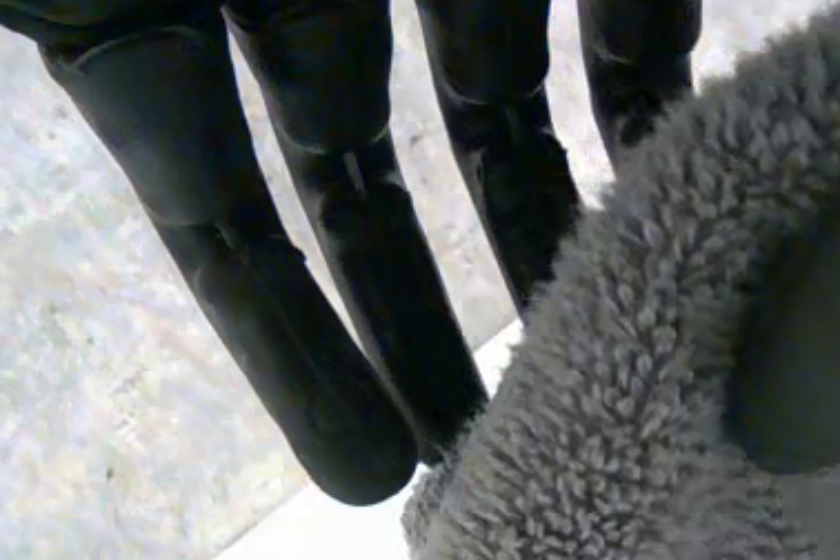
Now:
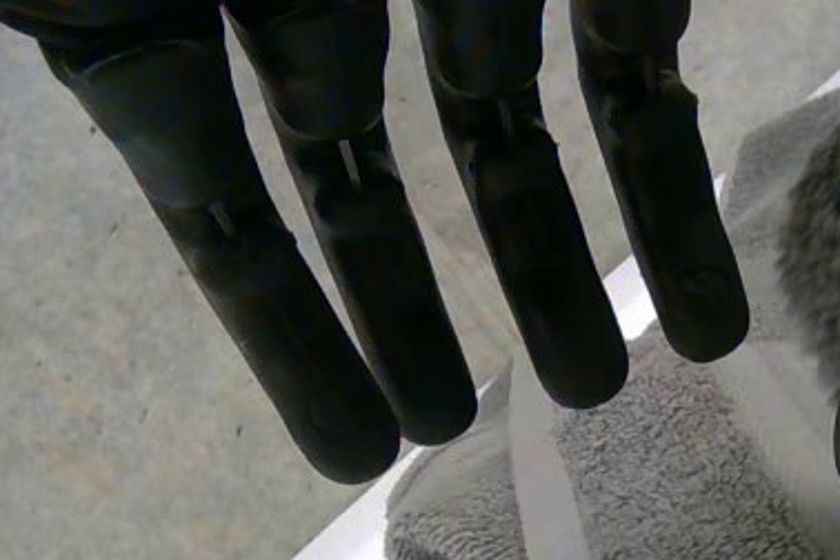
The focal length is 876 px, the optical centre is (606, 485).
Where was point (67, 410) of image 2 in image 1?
out of view
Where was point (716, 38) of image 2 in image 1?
hidden
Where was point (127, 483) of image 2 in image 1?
out of view
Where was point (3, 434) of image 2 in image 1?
out of view
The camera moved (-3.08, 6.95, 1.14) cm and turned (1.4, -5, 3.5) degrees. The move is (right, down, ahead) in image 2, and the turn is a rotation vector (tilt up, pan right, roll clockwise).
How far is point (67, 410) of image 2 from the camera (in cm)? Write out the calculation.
In image 1: out of view, so can't triangulate
Depth ~ 61.3 cm
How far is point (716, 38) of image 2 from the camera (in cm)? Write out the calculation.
In image 1: hidden, so can't triangulate
Depth ~ 77.5 cm
